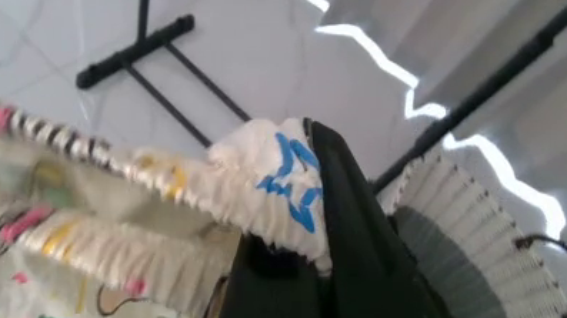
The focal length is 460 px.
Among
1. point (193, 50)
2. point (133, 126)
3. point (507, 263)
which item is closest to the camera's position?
point (507, 263)

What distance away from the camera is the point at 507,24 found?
3.898ft

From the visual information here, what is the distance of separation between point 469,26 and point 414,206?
1.998 feet

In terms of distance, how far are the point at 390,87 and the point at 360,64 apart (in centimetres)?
12.2

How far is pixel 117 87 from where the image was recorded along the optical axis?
3.962ft

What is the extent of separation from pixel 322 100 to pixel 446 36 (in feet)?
1.31

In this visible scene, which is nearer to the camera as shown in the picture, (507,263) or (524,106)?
(507,263)

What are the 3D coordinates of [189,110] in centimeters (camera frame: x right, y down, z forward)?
(-25.8, -13.3, 124.8)

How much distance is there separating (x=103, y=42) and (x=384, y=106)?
86.2 cm

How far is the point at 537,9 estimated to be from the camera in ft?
3.71

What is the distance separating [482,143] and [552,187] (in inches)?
9.16

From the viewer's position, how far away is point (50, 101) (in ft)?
3.68

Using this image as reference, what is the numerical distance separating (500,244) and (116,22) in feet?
3.72

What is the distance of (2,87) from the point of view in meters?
1.09

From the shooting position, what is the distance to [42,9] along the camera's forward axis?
1.24 meters

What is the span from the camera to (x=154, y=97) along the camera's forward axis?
4.034 ft

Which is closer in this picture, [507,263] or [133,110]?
[507,263]

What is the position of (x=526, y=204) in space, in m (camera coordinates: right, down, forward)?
(0.743, 0.139, 1.441)

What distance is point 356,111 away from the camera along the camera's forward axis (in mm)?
1422

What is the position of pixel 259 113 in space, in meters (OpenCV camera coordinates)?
(-0.070, -0.131, 1.309)

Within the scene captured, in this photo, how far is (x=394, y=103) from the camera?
1.48 metres

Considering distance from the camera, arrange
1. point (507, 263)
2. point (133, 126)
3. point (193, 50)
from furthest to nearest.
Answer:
point (193, 50), point (133, 126), point (507, 263)

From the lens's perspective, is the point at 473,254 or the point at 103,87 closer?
the point at 473,254
